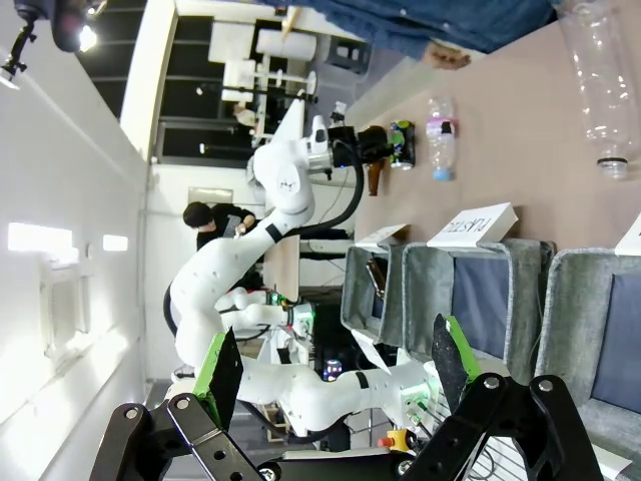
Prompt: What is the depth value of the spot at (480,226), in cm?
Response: About 50.4 cm.

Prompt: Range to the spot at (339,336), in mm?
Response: About 2026 mm.

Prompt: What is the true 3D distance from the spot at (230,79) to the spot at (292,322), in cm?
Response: About 470.3 cm.

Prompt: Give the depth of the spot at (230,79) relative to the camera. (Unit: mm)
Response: About 5327 mm.

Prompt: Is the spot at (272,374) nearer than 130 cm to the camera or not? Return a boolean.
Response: True

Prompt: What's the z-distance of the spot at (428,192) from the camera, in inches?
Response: About 30.4 in.

